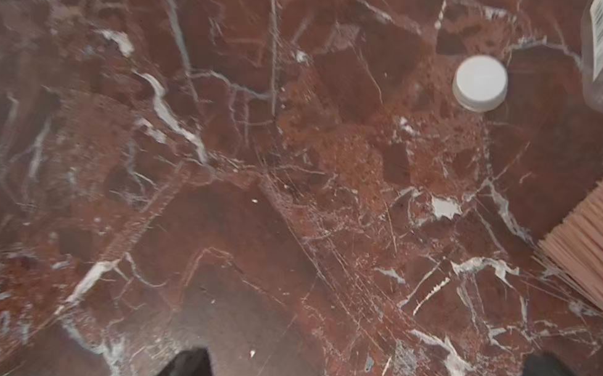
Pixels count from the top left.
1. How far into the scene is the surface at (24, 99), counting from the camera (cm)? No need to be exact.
It's 44 centimeters away.
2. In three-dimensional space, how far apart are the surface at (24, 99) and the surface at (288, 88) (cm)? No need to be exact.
It's about 26 centimeters.
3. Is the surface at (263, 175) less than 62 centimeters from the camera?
Yes.
